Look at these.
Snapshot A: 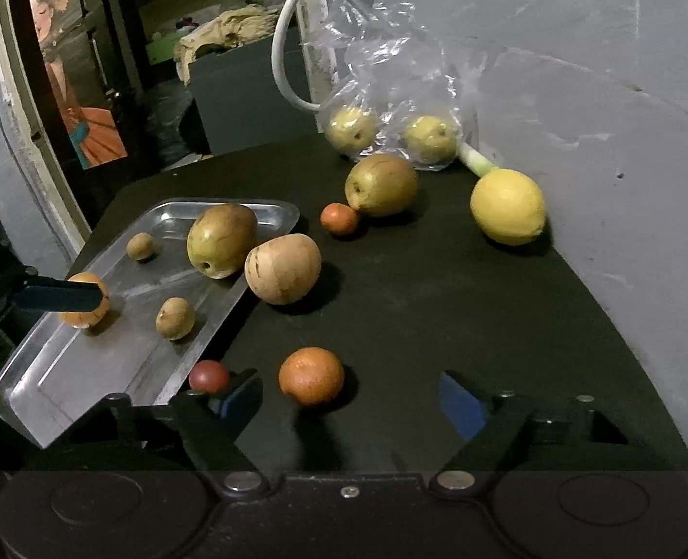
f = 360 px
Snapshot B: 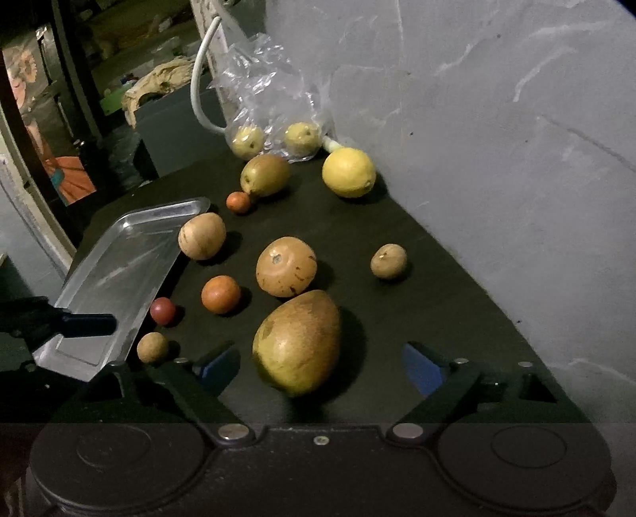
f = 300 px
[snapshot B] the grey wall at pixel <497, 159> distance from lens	6.1 inches
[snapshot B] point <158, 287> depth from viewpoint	10.1 inches
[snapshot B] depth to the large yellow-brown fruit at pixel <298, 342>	6.1 inches
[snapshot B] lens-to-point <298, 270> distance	8.6 inches
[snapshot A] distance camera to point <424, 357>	7.9 inches
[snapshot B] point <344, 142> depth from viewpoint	15.6 inches
